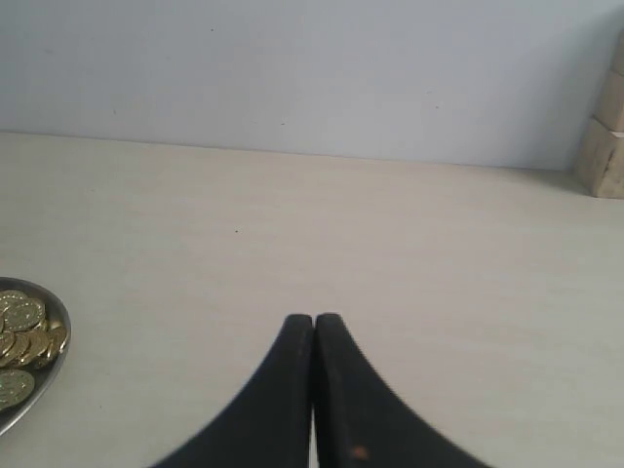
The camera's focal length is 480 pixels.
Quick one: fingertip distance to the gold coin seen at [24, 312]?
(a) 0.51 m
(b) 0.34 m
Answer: b
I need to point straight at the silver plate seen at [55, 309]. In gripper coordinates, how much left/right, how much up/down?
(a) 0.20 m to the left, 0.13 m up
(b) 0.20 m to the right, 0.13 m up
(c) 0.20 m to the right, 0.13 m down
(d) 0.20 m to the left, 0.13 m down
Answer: d
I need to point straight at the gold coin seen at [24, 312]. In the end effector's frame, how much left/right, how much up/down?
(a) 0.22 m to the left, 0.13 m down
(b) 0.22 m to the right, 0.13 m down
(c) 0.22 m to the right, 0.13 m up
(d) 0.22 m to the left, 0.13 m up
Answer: a
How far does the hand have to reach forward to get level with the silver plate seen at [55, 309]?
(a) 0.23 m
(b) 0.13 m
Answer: a
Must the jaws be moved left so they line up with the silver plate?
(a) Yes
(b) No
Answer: a
